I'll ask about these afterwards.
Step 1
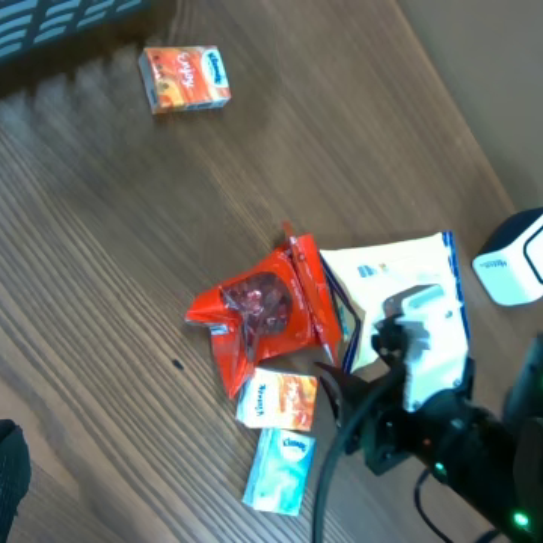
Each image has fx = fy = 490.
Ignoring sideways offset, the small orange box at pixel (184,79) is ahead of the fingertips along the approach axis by forty centimetres.
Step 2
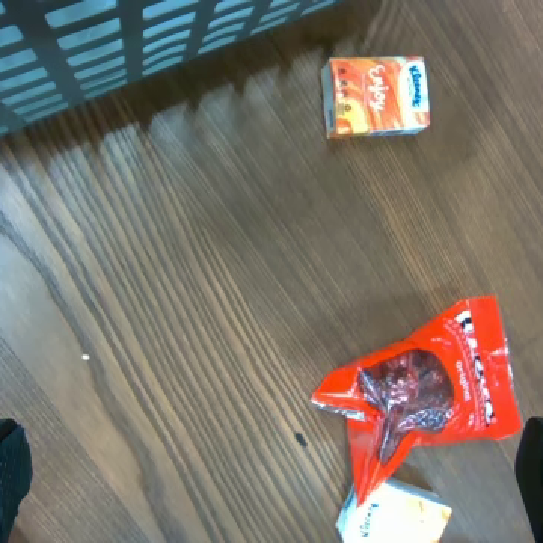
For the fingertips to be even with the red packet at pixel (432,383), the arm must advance twenty centimetres.
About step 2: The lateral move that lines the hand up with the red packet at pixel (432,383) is eleven centimetres right.
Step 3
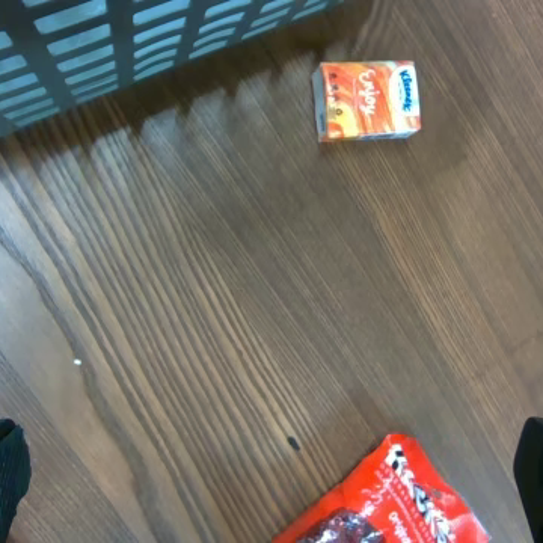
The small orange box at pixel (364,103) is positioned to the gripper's right.
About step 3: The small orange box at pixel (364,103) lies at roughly thirty-five centimetres from the camera.
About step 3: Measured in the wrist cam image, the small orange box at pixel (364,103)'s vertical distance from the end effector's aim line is three centimetres up.
